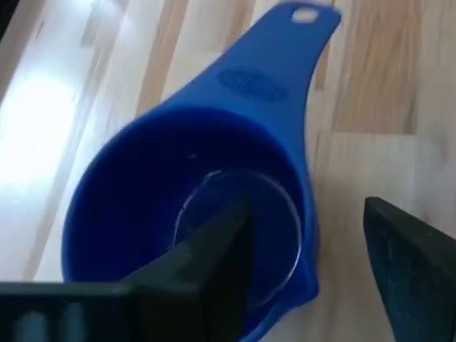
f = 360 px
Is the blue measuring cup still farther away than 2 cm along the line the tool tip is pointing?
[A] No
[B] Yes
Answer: B
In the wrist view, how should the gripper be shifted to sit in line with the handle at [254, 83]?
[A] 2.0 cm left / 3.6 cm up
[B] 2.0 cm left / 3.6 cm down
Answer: A
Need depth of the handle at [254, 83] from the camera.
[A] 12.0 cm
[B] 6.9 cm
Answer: A
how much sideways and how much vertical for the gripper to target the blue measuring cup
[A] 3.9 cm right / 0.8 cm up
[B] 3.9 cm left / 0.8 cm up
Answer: B
